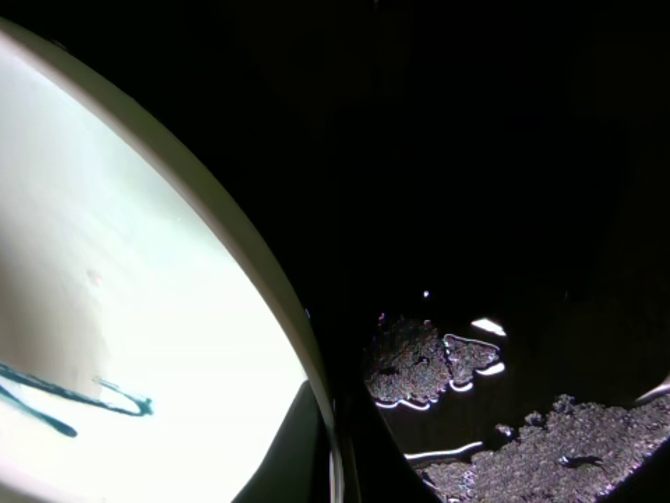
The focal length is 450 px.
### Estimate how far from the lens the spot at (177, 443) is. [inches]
about 4.9 in

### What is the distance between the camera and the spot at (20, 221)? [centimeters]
about 10.0 cm

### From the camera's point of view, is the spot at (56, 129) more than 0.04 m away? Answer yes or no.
yes

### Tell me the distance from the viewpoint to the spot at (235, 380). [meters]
about 0.107 m

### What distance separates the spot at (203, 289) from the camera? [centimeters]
about 9.5 cm

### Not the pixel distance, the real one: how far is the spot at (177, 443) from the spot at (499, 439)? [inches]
about 3.3 in

